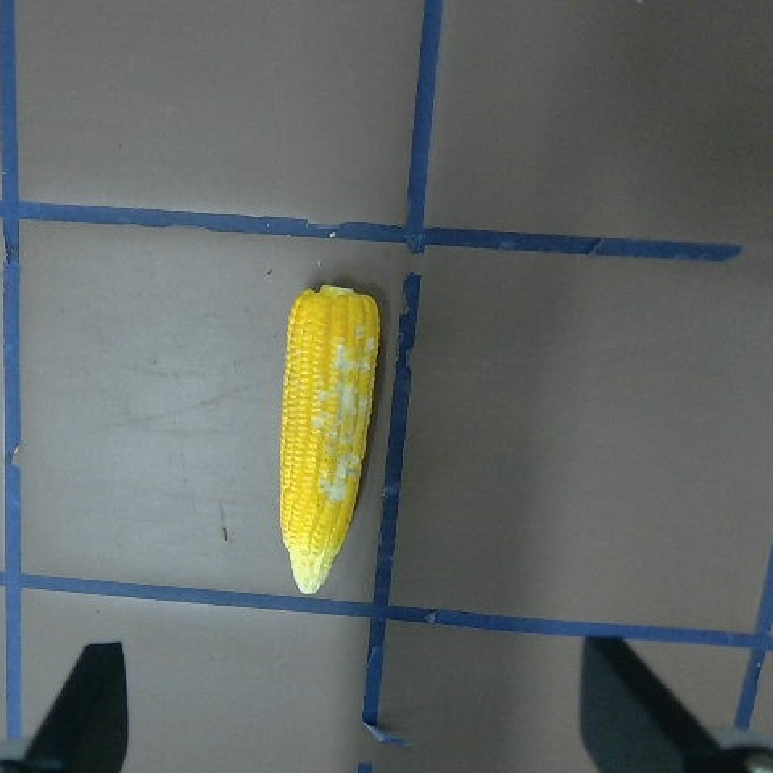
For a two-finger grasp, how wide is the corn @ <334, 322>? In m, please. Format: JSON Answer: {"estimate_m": 0.048}
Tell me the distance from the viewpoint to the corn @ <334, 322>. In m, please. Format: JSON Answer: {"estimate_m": 0.405}
